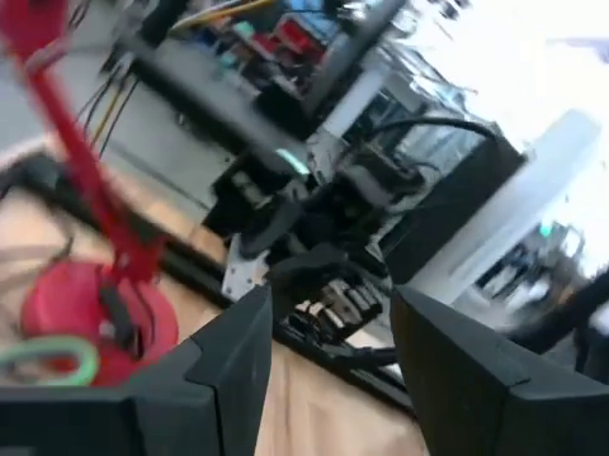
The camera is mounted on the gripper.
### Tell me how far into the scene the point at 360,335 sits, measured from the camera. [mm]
Approximately 749 millimetres.

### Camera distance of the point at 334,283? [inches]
Looks like 13.9 inches.

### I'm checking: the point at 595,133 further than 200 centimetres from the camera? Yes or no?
Yes.

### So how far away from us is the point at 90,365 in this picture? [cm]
I'd say 32.2 centimetres.

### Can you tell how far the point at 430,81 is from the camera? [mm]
Depth: 4261 millimetres.

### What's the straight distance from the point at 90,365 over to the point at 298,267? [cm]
~18.5 centimetres

